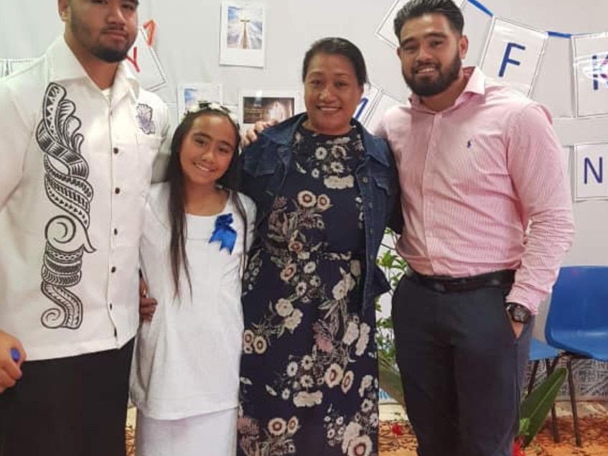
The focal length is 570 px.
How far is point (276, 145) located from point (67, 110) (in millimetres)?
591

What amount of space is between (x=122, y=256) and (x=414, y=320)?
0.86 metres

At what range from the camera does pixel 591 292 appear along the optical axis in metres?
3.08

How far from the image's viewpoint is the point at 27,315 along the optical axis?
4.09 feet

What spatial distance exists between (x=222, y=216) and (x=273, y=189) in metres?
0.16

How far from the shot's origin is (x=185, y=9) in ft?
9.13

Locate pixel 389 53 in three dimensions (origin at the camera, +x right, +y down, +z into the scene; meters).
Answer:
(0.45, -0.92, 2.98)

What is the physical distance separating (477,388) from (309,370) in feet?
1.53

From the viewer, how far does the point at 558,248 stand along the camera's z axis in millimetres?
1534

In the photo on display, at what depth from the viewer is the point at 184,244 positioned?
4.96 ft

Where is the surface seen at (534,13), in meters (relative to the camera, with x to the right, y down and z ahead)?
(1.24, -1.16, 3.04)

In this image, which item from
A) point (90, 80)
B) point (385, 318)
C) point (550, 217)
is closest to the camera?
point (90, 80)

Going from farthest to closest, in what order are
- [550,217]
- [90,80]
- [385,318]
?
1. [385,318]
2. [550,217]
3. [90,80]

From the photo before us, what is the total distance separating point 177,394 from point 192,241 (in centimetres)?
40

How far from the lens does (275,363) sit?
160 centimetres

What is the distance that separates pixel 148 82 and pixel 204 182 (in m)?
1.45

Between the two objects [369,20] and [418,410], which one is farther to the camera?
[369,20]

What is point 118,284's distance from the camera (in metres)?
1.35

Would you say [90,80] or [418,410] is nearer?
[90,80]

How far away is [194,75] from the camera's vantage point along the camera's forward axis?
2837 millimetres

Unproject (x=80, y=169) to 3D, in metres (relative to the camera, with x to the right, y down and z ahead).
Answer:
(-0.50, -0.13, 1.26)

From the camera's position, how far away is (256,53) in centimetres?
286

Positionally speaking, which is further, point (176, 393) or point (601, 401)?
point (601, 401)
